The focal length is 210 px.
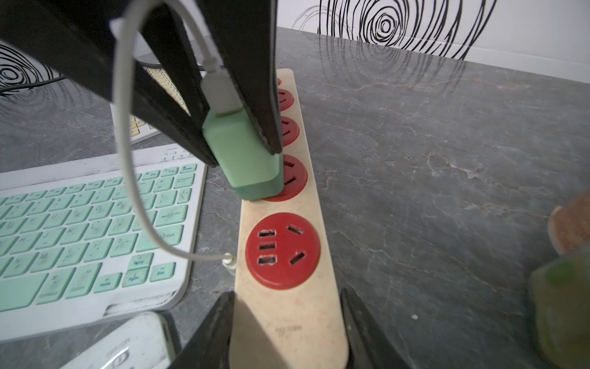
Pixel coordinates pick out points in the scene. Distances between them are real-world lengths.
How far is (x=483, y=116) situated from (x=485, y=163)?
7.3cm

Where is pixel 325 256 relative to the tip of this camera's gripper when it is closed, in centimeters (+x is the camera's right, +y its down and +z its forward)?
(1.6, -1.9, 0.1)

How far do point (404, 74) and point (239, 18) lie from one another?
309mm

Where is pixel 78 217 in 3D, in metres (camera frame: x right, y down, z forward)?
(-0.163, 0.025, 0.160)

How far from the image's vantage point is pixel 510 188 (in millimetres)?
149

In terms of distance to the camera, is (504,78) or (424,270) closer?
(424,270)

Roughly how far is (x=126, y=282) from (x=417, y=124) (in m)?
0.266

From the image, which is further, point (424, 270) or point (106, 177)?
point (106, 177)

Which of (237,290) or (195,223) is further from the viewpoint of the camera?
(195,223)

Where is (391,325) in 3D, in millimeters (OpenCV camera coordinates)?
(51, 66, 102)

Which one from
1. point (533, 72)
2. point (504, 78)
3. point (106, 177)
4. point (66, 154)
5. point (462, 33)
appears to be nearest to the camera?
point (106, 177)

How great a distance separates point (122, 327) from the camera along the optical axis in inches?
4.21

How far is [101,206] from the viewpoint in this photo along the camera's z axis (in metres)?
0.166

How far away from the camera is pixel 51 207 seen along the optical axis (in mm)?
170

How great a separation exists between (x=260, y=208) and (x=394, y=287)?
0.276 feet

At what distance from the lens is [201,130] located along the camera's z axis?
0.093m

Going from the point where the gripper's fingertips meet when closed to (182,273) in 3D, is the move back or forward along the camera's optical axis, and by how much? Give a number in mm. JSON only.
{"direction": "forward", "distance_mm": 29}

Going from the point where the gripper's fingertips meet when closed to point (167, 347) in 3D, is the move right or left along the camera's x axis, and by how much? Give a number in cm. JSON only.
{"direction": "left", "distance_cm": 6.0}

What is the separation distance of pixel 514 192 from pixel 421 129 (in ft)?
0.276

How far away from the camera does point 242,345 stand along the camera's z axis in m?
0.078

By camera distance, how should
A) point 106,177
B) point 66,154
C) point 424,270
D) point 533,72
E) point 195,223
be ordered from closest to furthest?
point 424,270 → point 195,223 → point 106,177 → point 66,154 → point 533,72

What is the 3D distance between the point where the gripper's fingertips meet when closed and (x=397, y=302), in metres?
0.059

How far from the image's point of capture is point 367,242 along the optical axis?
0.132 metres

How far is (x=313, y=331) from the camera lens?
0.079 m

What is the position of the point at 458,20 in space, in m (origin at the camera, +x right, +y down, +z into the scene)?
(0.261, -0.233, 0.316)

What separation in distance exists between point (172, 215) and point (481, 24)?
0.463 meters

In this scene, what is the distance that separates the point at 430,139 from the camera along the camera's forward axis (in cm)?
19.2
